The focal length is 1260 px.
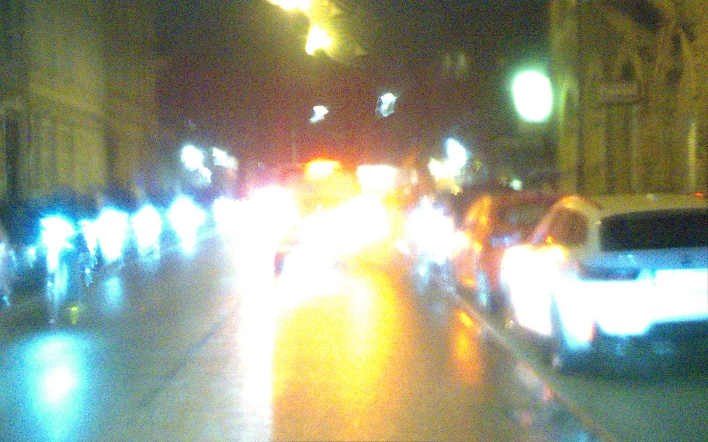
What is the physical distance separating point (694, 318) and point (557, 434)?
2191mm

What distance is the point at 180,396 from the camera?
384 inches

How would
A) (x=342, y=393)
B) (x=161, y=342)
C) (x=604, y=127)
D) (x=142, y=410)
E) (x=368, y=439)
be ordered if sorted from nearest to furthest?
(x=368, y=439), (x=142, y=410), (x=342, y=393), (x=161, y=342), (x=604, y=127)

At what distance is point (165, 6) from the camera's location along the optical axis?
64470 millimetres

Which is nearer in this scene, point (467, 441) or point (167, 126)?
point (467, 441)

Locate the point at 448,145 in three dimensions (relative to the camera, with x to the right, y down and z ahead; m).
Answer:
(5.20, -3.78, 67.72)

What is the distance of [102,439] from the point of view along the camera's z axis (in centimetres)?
814

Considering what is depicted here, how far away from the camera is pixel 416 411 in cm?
909

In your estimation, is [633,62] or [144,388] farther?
[633,62]

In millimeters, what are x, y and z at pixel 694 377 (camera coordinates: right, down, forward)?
(2700, 1262, 9945)

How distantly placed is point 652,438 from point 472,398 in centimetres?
197

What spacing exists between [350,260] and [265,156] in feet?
140

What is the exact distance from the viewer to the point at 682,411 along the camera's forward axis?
8.91 m

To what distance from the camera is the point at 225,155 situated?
65.3 m

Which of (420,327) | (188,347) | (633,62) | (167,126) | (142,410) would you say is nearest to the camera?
(142,410)

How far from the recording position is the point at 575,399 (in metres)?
9.68

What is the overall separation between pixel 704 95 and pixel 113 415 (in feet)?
43.1

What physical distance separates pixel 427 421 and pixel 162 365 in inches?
142

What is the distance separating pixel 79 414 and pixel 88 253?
6770mm

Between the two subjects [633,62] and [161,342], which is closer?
[161,342]

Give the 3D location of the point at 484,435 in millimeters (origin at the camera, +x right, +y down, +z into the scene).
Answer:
(868, 1423, 8251)

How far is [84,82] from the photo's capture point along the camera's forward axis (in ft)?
149

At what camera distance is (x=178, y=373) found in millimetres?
11148
